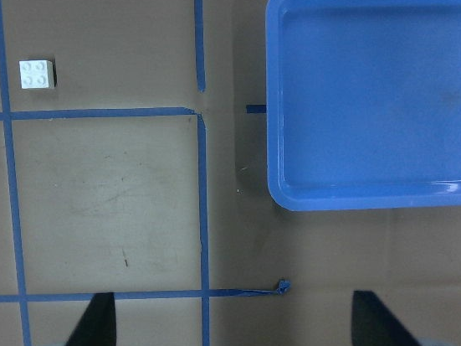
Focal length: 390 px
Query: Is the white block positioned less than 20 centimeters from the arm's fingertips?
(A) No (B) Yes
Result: A
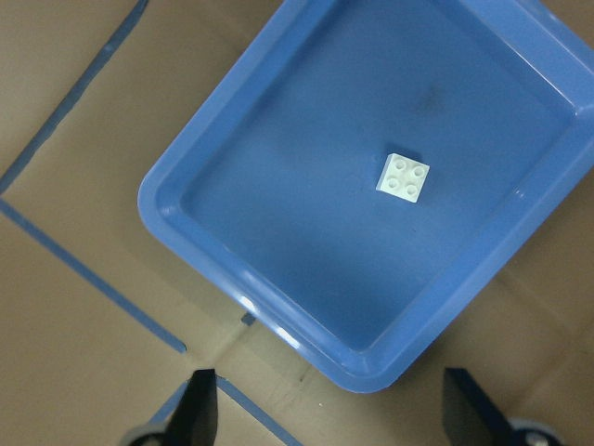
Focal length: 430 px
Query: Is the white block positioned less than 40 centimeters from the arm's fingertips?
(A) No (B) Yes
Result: B
